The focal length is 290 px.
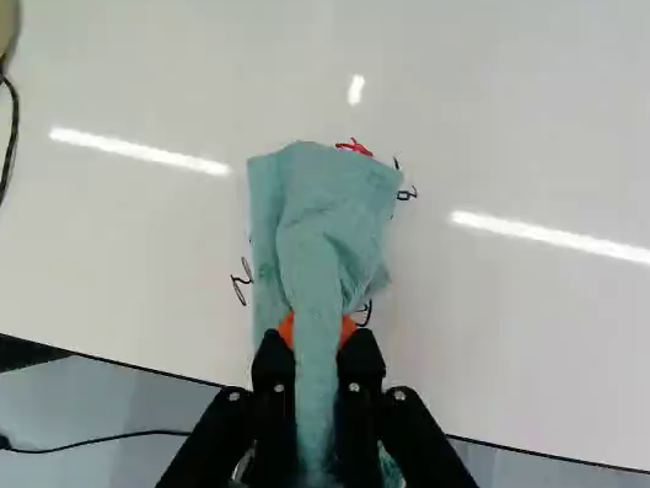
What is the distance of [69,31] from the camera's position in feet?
0.94

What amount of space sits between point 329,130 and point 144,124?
0.16 m

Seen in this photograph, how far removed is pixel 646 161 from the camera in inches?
10.11

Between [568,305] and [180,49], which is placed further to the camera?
[180,49]

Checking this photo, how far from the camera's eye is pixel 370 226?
0.533 ft

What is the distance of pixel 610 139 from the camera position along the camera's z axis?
0.859ft

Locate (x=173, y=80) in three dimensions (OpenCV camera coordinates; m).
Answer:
(-0.137, -0.147, 0.274)

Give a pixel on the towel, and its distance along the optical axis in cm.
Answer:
[326,216], 15.6 cm

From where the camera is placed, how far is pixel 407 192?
0.813ft

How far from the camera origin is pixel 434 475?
89 millimetres

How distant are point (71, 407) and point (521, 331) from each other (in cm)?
122.3

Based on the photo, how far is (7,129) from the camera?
0.26 metres

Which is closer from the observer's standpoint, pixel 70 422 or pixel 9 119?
pixel 9 119

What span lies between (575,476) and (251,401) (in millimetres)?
1218

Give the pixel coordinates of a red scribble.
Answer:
[354, 148]

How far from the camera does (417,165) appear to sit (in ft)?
0.83

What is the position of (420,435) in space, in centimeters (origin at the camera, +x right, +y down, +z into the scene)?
(3.5, 7.0, 10.1)

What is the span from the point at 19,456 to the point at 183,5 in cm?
132.1

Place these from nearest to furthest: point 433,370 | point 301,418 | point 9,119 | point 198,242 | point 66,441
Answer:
point 301,418 → point 433,370 → point 198,242 → point 9,119 → point 66,441
